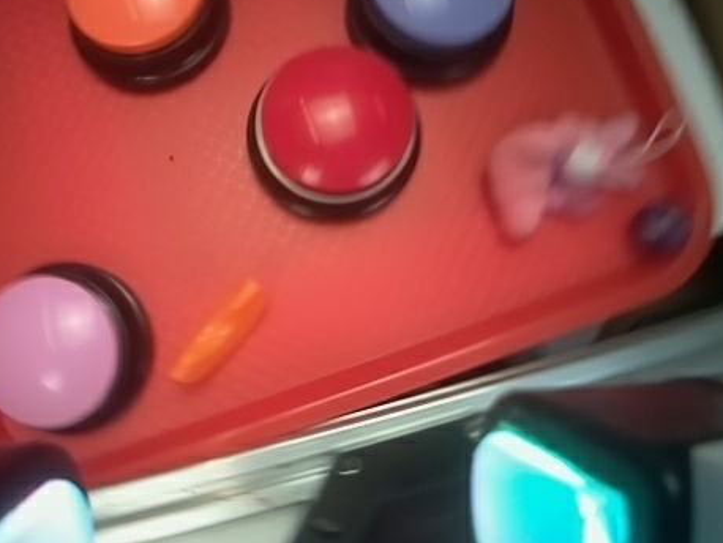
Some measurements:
I want the depth gap: how far behind the point at [136, 384] is the point at [464, 112]?
4.6 cm
depth of the point at [251, 365]
25.7 cm
Of the two, the point at [572, 95] and the point at [354, 71], which is closest to the camera?
the point at [354, 71]
